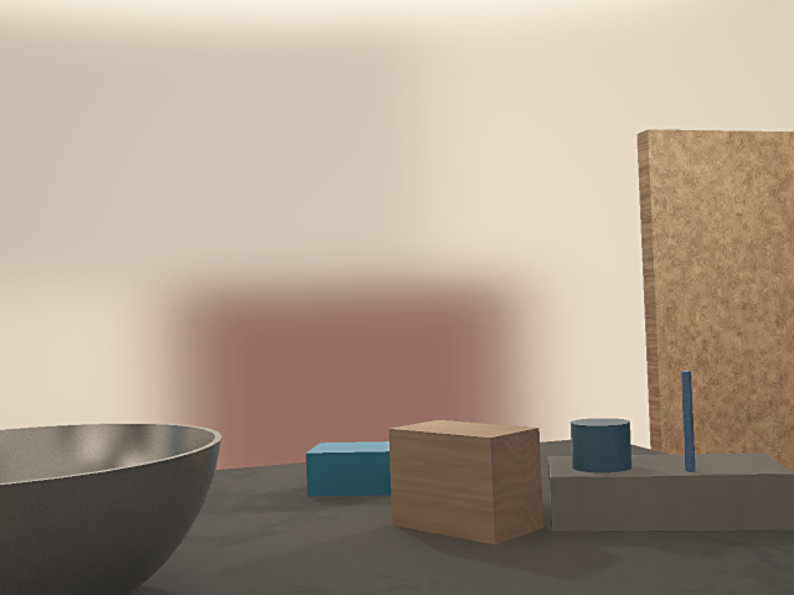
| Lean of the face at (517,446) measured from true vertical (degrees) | 0 |
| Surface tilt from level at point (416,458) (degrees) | 90 |
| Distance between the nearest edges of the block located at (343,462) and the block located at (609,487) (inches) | 4.3 |
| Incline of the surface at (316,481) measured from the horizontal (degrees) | 90 |
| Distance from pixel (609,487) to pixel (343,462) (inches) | 7.9 |
